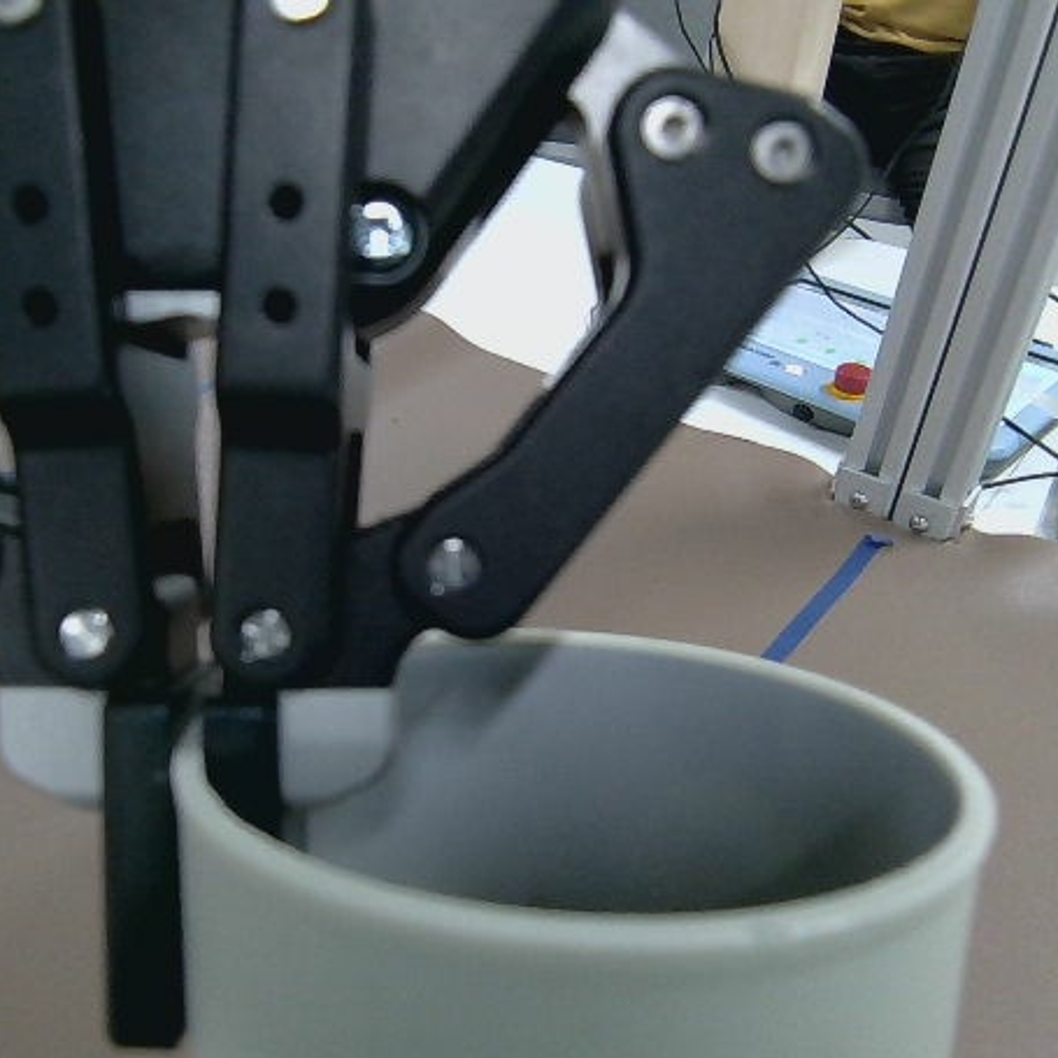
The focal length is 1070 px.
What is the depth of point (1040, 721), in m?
0.46
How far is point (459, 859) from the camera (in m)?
0.16
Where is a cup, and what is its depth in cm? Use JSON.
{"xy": [628, 877], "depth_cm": 15.8}
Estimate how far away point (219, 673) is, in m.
0.12
